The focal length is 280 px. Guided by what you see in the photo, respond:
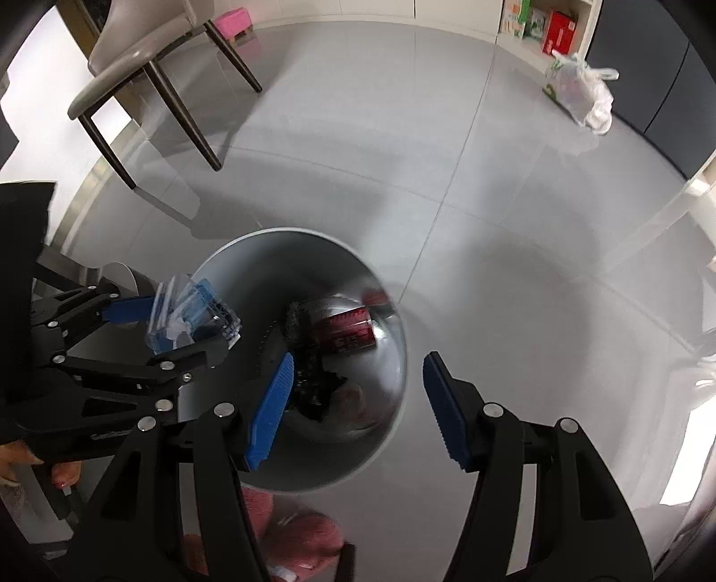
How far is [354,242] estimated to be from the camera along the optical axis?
20.74 inches

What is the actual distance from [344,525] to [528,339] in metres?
0.475

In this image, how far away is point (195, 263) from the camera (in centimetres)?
56.2

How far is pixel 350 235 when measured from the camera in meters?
0.533

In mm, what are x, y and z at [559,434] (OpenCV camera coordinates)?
(62, 44, 59)

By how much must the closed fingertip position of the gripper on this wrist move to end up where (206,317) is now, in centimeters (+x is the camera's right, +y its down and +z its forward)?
(-9.5, -1.9, 2.6)

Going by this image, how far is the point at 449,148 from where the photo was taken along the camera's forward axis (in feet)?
1.917

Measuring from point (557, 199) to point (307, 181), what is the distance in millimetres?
601

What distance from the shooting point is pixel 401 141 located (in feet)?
1.984

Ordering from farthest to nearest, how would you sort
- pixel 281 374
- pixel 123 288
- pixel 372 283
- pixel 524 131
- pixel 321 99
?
pixel 321 99, pixel 524 131, pixel 123 288, pixel 372 283, pixel 281 374

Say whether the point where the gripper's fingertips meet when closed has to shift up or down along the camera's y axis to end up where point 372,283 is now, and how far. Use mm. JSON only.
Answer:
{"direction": "up", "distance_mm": 41}

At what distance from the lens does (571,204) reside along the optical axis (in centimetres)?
50.4

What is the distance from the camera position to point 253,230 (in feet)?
1.858

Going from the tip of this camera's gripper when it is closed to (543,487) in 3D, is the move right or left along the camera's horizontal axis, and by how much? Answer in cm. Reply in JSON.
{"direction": "right", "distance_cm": 5.5}

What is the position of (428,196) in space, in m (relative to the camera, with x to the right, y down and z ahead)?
(0.150, -0.193, 0.544)

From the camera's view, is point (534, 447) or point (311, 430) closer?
point (534, 447)

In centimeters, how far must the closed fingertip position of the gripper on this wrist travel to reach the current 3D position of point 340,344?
29.1

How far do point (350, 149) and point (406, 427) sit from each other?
607 mm

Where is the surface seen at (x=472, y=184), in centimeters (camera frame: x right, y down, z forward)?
(25.6, -23.0, 54.4)

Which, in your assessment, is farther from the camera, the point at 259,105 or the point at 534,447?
the point at 259,105

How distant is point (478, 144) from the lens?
583 mm

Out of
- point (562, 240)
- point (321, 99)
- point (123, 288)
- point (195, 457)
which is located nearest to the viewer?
point (195, 457)

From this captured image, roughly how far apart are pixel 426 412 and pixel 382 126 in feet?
2.186

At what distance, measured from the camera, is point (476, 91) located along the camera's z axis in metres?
0.666

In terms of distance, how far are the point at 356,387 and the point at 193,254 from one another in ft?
1.567

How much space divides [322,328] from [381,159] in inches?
16.33

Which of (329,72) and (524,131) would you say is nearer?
(524,131)
